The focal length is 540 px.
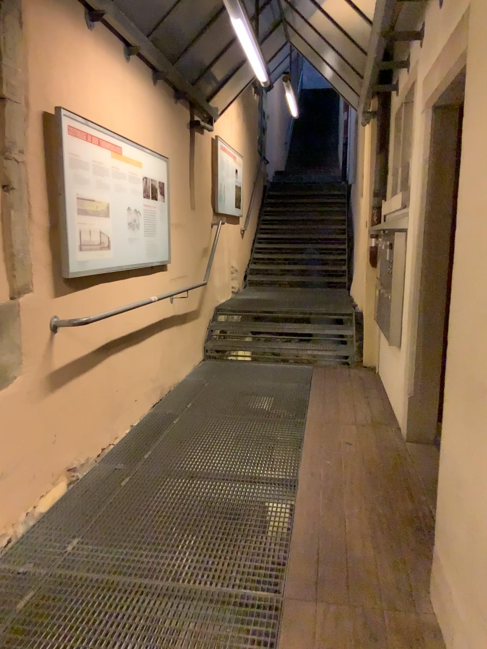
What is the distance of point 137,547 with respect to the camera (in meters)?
2.31

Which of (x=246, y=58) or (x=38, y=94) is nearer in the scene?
(x=38, y=94)

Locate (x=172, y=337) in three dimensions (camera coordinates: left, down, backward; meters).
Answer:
(0.62, 0.18, -4.78)

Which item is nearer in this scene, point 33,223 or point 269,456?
point 33,223

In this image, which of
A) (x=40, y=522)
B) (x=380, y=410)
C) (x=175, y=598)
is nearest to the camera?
(x=175, y=598)

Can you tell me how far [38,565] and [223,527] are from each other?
31.5 inches

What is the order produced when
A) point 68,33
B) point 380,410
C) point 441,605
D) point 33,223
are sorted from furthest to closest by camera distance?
point 380,410
point 68,33
point 33,223
point 441,605

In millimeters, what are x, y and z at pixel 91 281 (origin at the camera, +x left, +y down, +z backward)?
(914, -218, -3246)

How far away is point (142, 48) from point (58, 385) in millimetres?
2487

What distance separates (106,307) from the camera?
3.47m

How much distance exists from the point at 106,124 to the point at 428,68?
196 centimetres

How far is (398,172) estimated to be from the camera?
398 centimetres

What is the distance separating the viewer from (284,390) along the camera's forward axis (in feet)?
15.3

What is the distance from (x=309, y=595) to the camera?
202 cm

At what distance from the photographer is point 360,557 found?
2.25 metres

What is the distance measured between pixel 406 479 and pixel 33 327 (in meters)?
2.15

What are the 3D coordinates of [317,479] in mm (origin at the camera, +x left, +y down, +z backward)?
(-415, 901, -2988)

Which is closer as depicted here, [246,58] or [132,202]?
[246,58]

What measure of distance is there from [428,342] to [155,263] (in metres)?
2.13

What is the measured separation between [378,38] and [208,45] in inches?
50.5

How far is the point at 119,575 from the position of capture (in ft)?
6.94

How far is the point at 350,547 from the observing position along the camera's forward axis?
232cm

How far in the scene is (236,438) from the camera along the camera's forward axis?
11.8 feet
